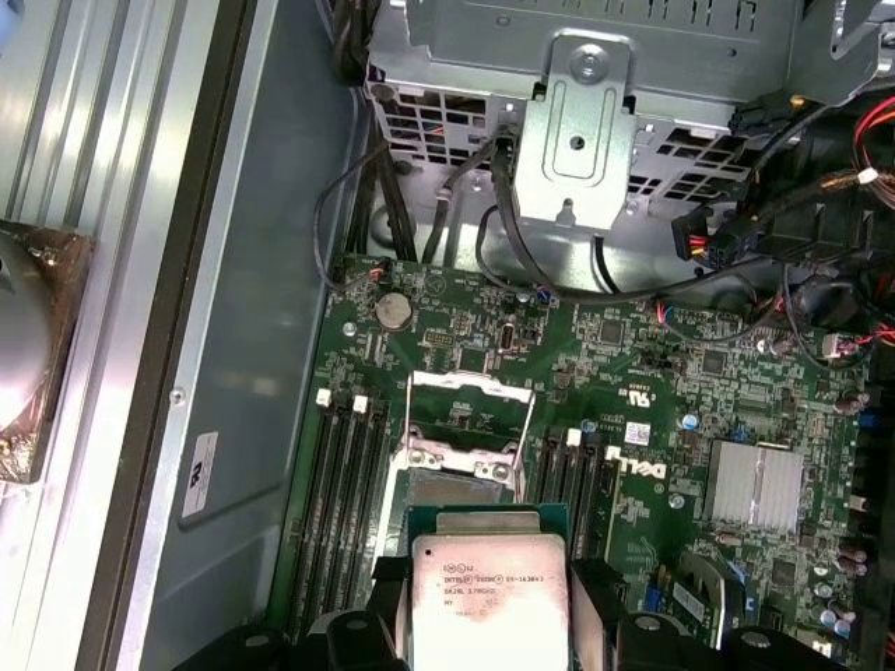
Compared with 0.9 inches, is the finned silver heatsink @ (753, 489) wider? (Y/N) Y
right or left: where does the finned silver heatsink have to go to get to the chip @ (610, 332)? left
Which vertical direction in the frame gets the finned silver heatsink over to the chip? up
